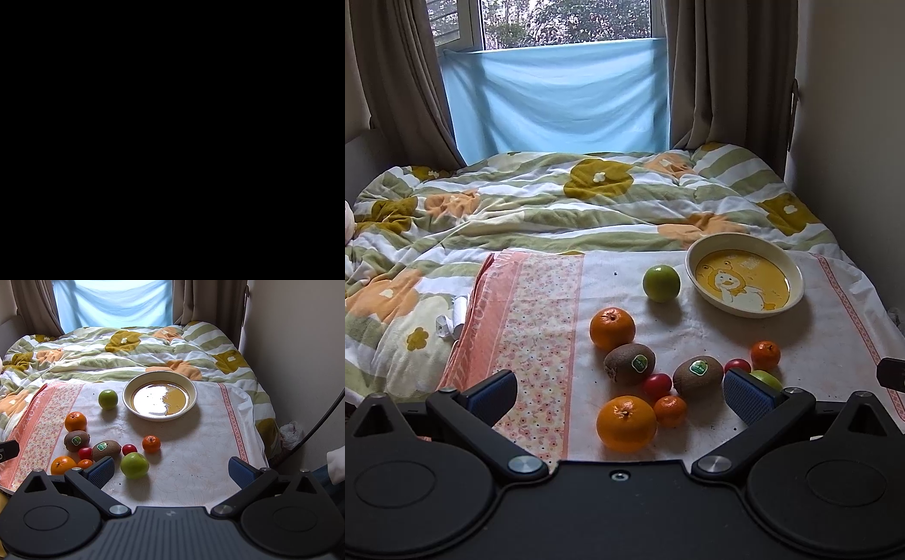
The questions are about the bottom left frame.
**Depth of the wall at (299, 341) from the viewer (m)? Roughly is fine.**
0.69 m.

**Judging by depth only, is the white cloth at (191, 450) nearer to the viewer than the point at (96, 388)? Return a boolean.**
true

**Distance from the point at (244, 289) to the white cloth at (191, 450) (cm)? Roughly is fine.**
Close to 143 cm.

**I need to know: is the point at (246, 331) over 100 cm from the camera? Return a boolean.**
true

